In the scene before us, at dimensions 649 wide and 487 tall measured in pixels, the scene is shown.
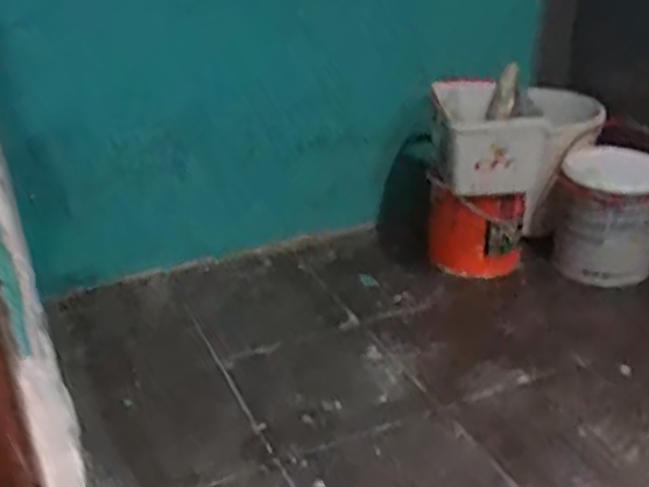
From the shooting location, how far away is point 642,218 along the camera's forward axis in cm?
130.8

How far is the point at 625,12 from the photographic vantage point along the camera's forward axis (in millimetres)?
1399

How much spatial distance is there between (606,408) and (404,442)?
29.7 centimetres

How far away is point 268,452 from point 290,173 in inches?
26.61

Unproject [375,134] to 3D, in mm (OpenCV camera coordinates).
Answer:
(110, -233, 1657)

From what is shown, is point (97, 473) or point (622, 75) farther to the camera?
point (622, 75)

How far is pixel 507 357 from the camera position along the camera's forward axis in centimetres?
117.4

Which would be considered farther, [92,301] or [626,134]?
[626,134]

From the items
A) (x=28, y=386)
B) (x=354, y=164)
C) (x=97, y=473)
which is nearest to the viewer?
(x=28, y=386)

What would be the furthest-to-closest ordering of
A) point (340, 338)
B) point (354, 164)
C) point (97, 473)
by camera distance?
point (354, 164), point (340, 338), point (97, 473)

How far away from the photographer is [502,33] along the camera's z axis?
1.662m

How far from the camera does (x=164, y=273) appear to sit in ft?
4.523

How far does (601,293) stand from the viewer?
4.431ft

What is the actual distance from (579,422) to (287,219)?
78.0cm

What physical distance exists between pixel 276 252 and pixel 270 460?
0.497 m

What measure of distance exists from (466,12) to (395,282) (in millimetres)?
614

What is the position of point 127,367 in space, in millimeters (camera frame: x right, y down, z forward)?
(-295, 186, 1164)

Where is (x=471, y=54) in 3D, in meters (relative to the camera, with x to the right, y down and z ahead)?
(0.315, -0.407, 1.659)

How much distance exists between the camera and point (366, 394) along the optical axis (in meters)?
1.104

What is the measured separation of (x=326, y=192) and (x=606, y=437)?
2.662 feet

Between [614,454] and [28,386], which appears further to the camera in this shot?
[614,454]

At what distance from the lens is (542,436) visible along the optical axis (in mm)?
1057

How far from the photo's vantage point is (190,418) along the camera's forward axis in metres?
1.126
